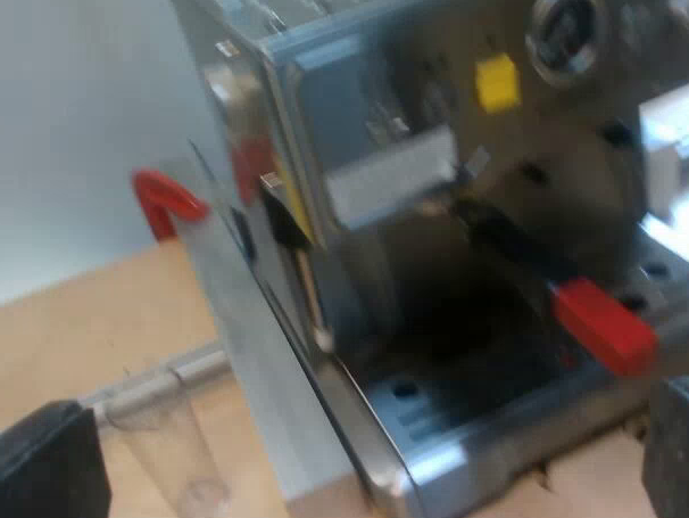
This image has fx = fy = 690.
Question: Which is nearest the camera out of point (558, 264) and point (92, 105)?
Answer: point (558, 264)

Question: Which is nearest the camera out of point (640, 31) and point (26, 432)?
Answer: point (26, 432)

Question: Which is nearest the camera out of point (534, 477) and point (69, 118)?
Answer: point (534, 477)

